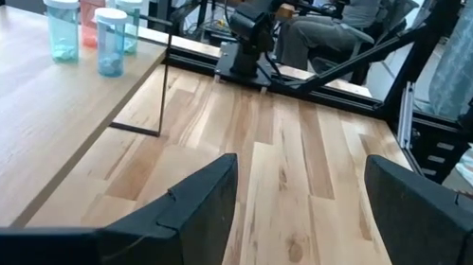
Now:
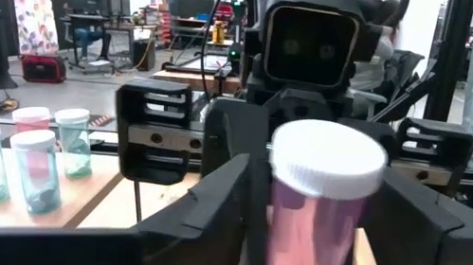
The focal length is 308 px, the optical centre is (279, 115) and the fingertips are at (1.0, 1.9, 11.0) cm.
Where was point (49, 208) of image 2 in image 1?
[116, 74]
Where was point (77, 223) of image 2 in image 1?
[134, 92]
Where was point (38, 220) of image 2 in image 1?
[108, 82]
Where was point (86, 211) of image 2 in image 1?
[140, 82]
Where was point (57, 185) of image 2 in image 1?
[121, 57]
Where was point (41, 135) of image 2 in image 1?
[117, 14]
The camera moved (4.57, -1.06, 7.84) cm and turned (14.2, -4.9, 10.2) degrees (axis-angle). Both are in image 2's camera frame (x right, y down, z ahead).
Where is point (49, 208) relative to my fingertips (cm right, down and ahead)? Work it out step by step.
Same point in image 1: (116, 74)
Lens distortion: small
With the camera's turn undone = (116, 74) rotated by (-14.2, 4.9, -10.2) degrees = (149, 177)
Shift in x = 149 - 49 = 100 px
Pixels from centre = 149 - 279 = -130 px
Depth = (focal length × move right - pixels from centre × move ahead) / shift = (308 × 4.57 - (-130) × 7.84) / 100 = (1407.56 - (-1019.2)) / 100 = 2426.76 / 100 = 24.3 cm
Right of the camera ≈ -18.4 cm
Down from the camera ≈ 7.4 cm
Offset = (right, down, depth) - fingertips = (-18.4, 7.4, 24.3) - (1.0, 1.9, 11.0) = (-19.4, 5.5, 13.3) cm
Between the fingers? no
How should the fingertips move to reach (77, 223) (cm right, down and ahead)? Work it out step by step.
Same point in image 1: (134, 92)
Lens distortion: small
With the camera's turn undone = (134, 92) rotated by (-14.2, 4.9, -10.2) degrees = (167, 192)
Shift in x = 167 - 77 = 90 px
Pixels from centre = 167 - 279 = -112 px
Depth = (focal length × move right - pixels from centre × move ahead) / shift = (308 × 4.57 - (-112) × 7.84) / 90 = (1407.56 - (-878.08)) / 90 = 2285.64 / 90 = 25.4 cm
Right of the camera ≈ -16.9 cm
Down from the camera ≈ 9.0 cm
Offset = (right, down, depth) - fingertips = (-16.9, 9.0, 25.4) - (1.0, 1.9, 11.0) = (-17.9, 7.1, 14.4) cm
Between the fingers? no
